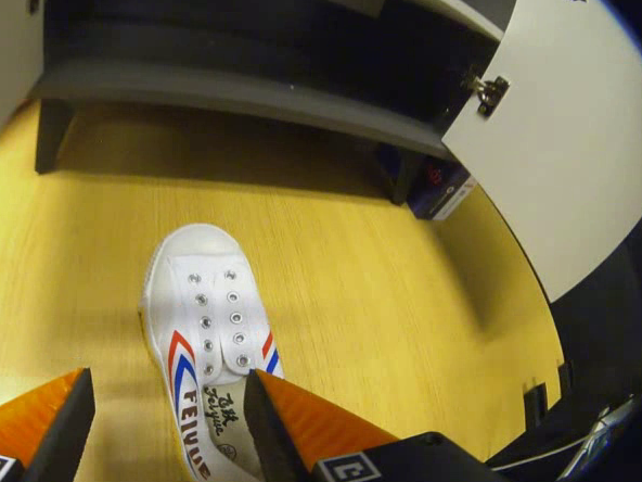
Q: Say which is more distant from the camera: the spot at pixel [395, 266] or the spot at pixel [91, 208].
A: spot at pixel [395, 266]
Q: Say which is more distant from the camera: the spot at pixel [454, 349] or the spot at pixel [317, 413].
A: spot at pixel [454, 349]
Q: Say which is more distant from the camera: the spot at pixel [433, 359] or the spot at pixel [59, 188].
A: spot at pixel [433, 359]
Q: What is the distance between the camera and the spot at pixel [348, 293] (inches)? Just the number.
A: 13.8
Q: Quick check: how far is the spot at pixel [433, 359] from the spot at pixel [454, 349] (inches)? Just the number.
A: 2.0
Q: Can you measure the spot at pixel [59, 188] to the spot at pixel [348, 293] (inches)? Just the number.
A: 12.3
